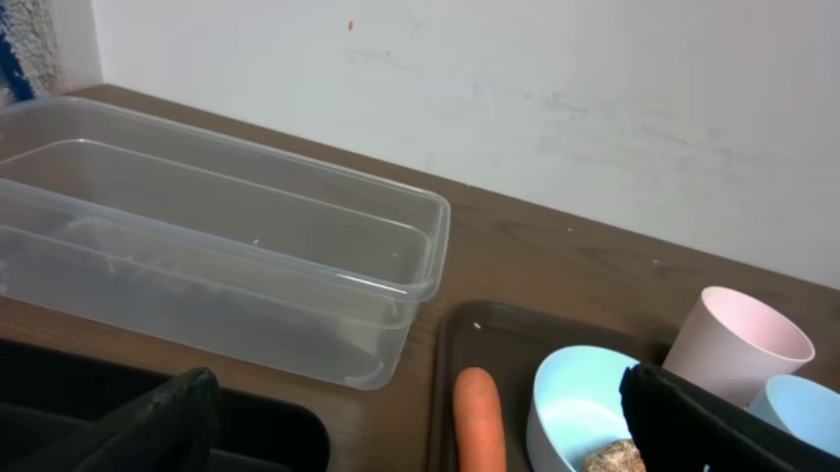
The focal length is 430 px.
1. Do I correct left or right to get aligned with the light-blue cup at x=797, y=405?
right
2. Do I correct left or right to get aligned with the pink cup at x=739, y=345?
right
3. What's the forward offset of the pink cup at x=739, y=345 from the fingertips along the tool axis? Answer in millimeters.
154 mm
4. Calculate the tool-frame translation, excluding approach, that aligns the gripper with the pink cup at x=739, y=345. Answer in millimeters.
215 mm right, 119 mm down
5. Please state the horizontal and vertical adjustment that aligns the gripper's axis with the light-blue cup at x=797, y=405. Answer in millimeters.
236 mm right, 140 mm down
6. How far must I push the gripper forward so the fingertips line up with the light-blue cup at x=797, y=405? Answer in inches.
5 in
